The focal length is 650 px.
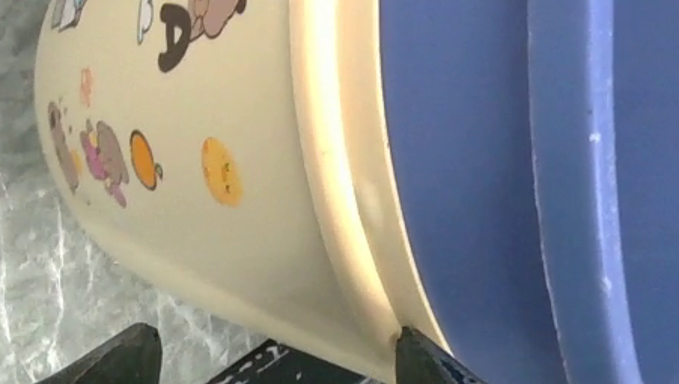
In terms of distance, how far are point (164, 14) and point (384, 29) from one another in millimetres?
73

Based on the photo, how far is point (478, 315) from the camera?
0.455 ft

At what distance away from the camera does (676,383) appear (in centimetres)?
23.2

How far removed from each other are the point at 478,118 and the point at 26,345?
11.13 inches

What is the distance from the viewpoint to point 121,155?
200mm

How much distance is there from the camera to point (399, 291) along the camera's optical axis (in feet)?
0.45

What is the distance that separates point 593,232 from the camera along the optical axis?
114mm

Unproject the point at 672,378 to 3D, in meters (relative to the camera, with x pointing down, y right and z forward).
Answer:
(0.067, 0.119, 0.233)

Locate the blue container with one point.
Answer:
(646,167)

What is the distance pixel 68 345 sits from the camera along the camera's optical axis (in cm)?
33.1

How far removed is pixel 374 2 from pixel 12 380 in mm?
285

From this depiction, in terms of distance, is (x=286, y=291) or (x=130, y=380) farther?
(x=286, y=291)

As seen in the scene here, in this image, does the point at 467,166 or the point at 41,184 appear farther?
the point at 41,184

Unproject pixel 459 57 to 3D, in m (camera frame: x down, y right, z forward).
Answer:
(-0.025, 0.022, 0.126)

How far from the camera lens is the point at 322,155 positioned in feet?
0.43

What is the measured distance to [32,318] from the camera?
0.32 metres

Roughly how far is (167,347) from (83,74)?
0.644 feet

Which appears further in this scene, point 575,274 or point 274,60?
point 274,60
